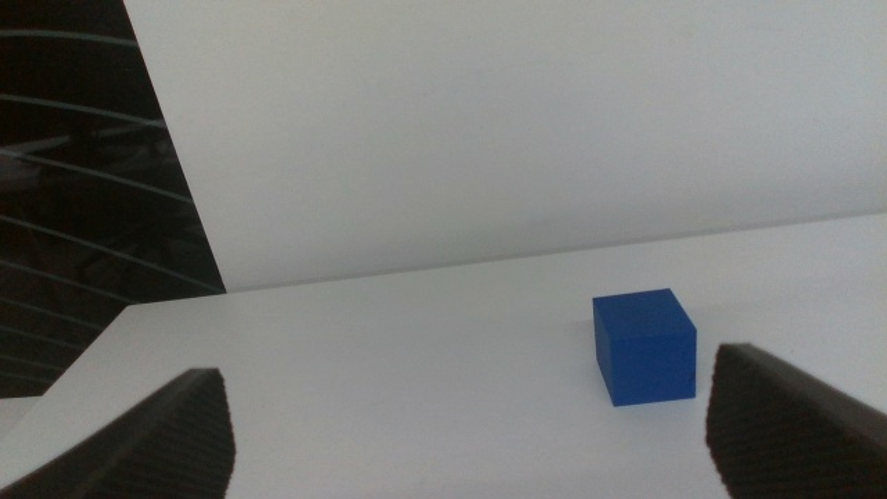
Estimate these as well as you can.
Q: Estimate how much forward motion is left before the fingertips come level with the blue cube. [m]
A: Approximately 0.225 meters
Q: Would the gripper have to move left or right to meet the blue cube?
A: Right
